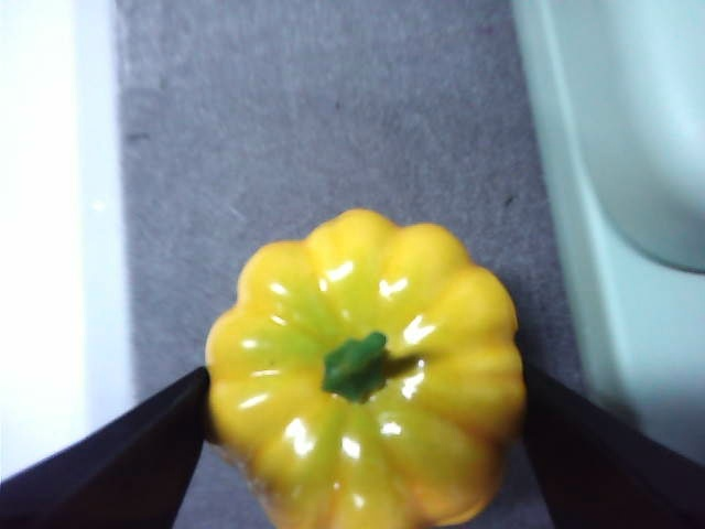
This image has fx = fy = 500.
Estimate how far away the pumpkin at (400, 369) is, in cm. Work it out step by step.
Physical span ≈ 7.2 cm
Edge pixels: (208, 369), (522, 369)
Span in the image = 522 − 208 = 314 px
Distance from the camera = focal length × physical span / span in the image = 500 × 7.2 / 314 = 11.5 cm
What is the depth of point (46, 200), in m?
0.193
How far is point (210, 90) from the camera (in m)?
0.196
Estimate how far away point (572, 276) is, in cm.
13.4
